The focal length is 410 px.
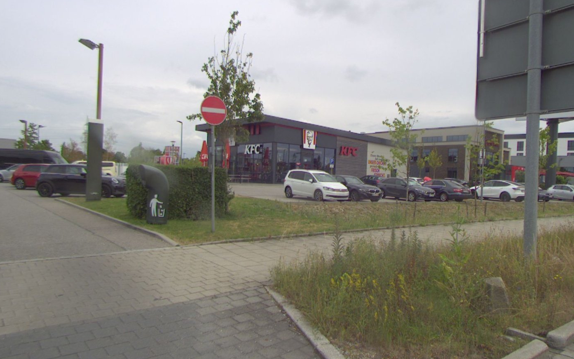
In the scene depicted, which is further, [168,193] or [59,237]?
[168,193]

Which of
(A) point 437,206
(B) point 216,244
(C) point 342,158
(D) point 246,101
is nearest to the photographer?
(B) point 216,244

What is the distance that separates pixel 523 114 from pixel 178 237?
7.36 metres

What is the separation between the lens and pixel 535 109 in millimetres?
7313

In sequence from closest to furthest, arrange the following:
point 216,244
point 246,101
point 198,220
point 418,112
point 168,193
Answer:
point 216,244 → point 168,193 → point 198,220 → point 246,101 → point 418,112

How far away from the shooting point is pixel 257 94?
40.8 feet

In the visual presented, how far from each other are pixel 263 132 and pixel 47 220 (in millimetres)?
32592

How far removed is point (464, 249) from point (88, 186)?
13463mm

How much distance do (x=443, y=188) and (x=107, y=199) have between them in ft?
67.5

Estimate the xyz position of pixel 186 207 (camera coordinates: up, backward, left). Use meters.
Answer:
(-0.75, -11.35, 2.74)

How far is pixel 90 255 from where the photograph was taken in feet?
21.5

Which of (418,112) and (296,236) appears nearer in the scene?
(296,236)

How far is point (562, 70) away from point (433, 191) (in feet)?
62.4

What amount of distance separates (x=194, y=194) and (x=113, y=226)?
2.40 metres

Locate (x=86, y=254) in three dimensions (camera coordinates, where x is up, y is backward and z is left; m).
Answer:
(-1.13, -6.54, 3.10)

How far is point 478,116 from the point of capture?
8548mm

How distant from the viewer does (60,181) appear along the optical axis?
1816 cm

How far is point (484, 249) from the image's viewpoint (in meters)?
7.38

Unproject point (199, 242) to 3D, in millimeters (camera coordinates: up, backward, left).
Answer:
(-1135, -7809, 1638)

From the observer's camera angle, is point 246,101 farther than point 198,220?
Yes

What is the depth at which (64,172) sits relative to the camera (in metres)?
18.4

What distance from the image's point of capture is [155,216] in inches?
389

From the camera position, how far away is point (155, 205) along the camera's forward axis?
389 inches
